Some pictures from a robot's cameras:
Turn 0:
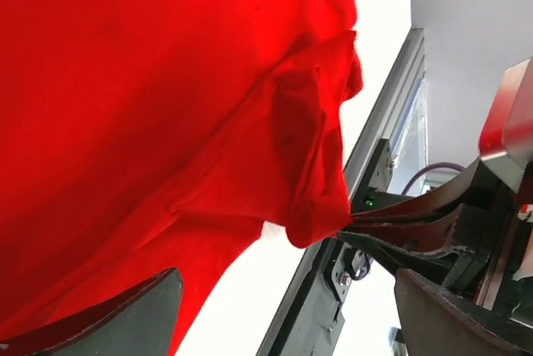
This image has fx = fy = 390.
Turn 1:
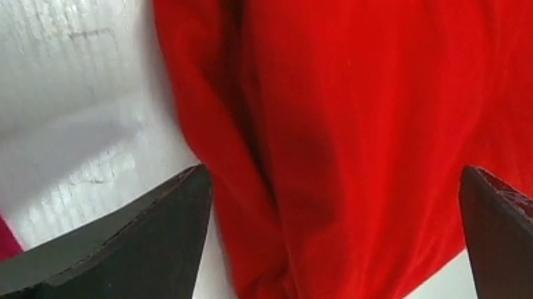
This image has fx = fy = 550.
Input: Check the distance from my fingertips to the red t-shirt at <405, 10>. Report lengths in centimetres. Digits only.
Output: 6.8
